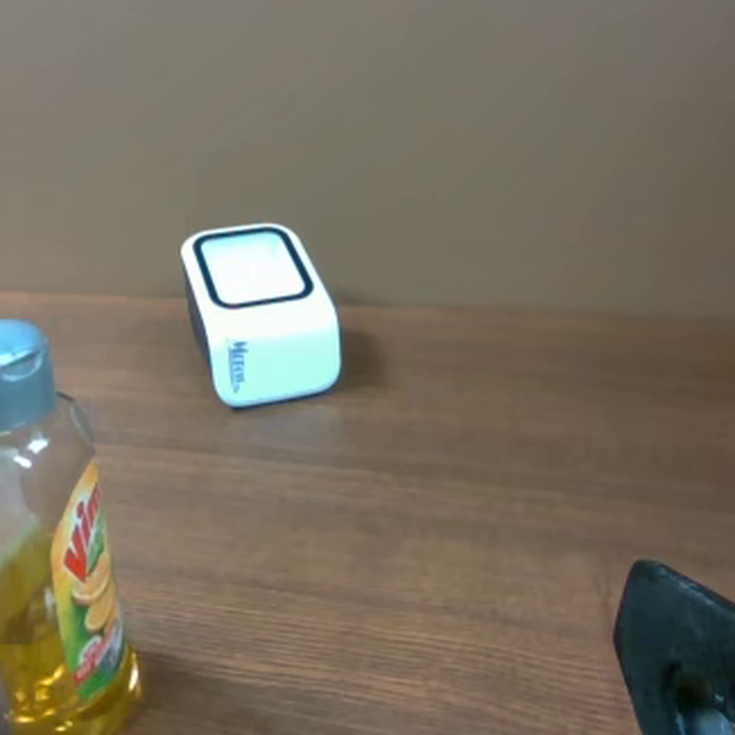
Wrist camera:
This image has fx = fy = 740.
- Does the left half of the photo contain less or more of the bottle at (x=23, y=478) than the right half? Answer in JSON.
- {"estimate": "more"}
- Which direction, left or right as seen in the image, should the white barcode scanner at (x=263, y=313) be nudged to get it farther from the bottle at (x=23, y=478)? Answer in JSON.
- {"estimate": "right"}
- For a time-of-flight sensor at the lens, would the white barcode scanner at (x=263, y=313) or the bottle at (x=23, y=478) return its echo earlier? Answer the bottle at (x=23, y=478) or the white barcode scanner at (x=263, y=313). Answer in JSON.
- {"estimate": "the bottle"}
